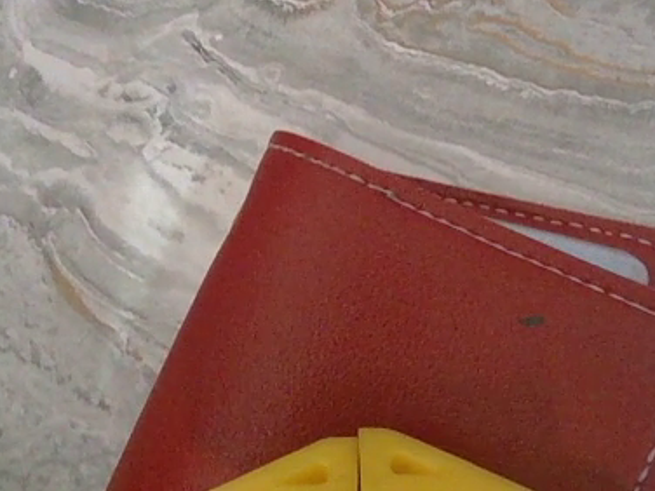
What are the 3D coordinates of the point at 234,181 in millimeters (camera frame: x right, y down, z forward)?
(-16, -11, 120)

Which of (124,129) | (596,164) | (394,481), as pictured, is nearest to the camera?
(394,481)

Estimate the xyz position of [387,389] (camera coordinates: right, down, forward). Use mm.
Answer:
(8, 19, 91)

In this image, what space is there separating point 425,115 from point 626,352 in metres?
0.050

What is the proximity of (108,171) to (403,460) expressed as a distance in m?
0.078

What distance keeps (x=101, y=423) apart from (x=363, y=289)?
0.053 metres

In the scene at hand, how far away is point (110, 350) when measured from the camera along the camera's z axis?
11.8cm

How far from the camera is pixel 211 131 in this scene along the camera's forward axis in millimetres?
124

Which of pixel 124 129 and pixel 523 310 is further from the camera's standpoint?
pixel 124 129

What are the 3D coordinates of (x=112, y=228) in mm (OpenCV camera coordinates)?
(-39, -3, 124)

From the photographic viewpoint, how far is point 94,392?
4.62 inches

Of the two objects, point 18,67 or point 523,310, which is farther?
point 18,67

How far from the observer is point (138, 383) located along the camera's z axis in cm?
11.5

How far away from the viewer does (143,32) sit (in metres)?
0.134

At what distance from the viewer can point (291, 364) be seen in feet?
0.311

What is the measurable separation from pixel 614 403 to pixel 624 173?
36 millimetres

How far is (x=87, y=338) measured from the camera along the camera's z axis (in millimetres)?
120

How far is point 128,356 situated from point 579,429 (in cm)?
7.3

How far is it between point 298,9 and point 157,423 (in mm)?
76

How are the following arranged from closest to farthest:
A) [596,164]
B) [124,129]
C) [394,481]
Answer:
[394,481], [596,164], [124,129]

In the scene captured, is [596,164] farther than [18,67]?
No

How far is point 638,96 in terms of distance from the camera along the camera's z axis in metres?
0.103

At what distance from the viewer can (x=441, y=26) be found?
116 mm
